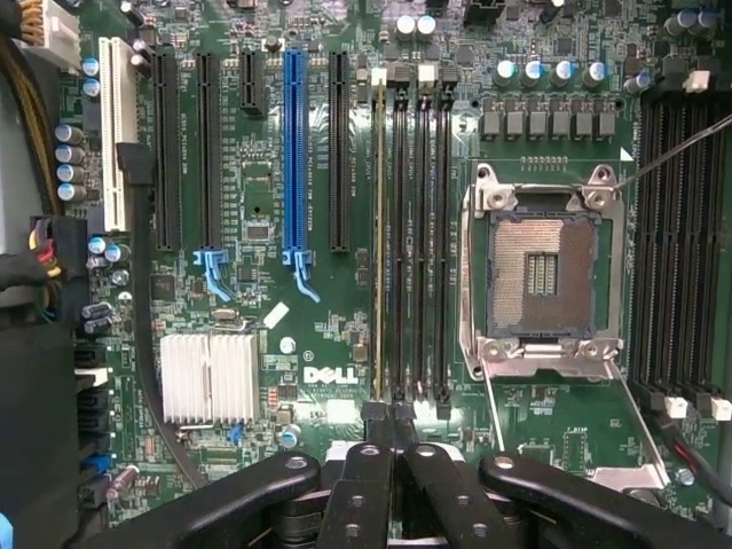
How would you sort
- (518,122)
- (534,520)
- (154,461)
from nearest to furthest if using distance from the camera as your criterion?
1. (534,520)
2. (518,122)
3. (154,461)

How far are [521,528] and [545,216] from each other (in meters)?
0.150

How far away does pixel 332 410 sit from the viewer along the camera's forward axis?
0.729 ft

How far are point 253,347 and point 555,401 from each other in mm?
149

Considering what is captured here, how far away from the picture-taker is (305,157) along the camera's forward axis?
0.211 meters

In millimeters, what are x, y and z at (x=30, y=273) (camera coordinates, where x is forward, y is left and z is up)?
(164, 124, 0)

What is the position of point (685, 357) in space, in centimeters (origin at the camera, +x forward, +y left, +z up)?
(21.2, -15.2, -3.9)

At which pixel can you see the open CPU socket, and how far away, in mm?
(542, 274), 213 mm

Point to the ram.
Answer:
[379, 228]

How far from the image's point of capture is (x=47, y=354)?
0.183 meters

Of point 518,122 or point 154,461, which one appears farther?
point 154,461

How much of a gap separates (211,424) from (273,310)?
0.211 feet

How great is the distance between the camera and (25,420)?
171 millimetres

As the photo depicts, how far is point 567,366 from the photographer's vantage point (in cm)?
20.6

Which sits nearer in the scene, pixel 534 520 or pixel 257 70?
pixel 534 520

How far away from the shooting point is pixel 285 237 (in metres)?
0.208

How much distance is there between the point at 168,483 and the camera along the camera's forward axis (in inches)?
8.94

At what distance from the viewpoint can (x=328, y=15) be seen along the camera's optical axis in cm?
21.0

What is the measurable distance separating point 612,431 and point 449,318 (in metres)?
0.099
